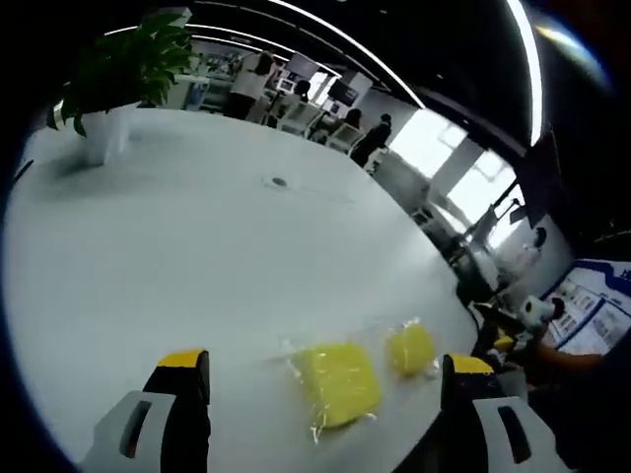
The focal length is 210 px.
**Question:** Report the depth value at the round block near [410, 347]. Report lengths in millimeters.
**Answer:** 269 millimetres.

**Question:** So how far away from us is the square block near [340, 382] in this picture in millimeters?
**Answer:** 179 millimetres.

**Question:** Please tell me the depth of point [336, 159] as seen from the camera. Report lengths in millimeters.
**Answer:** 969 millimetres.

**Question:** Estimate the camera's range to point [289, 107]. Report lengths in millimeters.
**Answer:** 1960 millimetres.

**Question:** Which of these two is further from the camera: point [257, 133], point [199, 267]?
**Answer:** Point [257, 133].

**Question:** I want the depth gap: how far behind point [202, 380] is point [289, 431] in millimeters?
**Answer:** 77 millimetres.

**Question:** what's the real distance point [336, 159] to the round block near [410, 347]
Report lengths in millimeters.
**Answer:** 943 millimetres.

